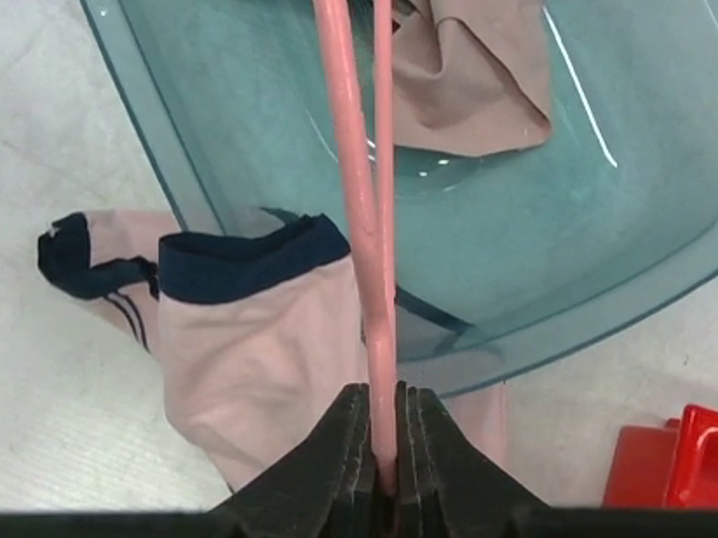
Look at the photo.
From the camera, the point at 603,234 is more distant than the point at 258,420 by 106 millimeters.
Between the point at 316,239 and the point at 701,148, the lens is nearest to the point at 316,239.
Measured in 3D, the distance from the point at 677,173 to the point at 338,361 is 225 millimeters.
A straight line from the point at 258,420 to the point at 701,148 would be 233 millimeters long.
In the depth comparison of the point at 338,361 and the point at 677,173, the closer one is the point at 338,361.
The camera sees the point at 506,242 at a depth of 341 millimeters.
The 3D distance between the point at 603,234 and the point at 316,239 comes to 191 millimeters.
